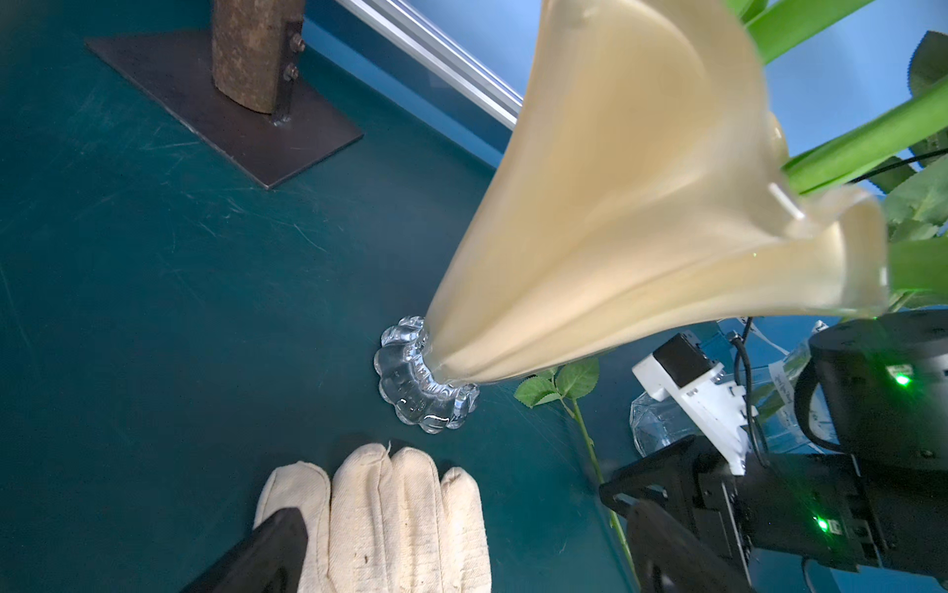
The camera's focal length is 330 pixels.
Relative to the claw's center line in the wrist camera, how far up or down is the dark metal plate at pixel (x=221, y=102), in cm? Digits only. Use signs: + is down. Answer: -11.1
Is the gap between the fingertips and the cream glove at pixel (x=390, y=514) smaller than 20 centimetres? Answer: Yes.
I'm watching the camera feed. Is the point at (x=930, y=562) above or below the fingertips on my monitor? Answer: Below.
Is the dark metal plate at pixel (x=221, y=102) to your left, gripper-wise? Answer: Yes.
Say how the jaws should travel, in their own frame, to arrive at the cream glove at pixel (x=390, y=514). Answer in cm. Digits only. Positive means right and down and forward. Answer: [-4.4, 9.0, 5.9]
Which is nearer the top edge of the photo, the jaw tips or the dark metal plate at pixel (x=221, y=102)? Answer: The dark metal plate at pixel (x=221, y=102).
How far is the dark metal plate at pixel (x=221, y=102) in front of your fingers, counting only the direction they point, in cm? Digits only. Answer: 24.1
